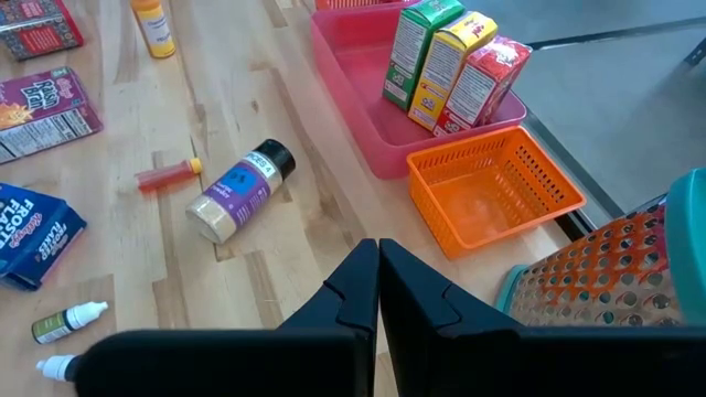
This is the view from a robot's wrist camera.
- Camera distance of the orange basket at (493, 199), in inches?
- 16.3 inches
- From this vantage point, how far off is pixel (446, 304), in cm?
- 6.5 centimeters
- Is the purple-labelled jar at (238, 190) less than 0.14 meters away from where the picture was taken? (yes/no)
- no
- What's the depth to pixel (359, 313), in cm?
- 6.2 centimeters
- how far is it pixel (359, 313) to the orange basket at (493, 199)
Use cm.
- 38.8 centimeters
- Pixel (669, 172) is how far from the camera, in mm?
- 1723 millimeters
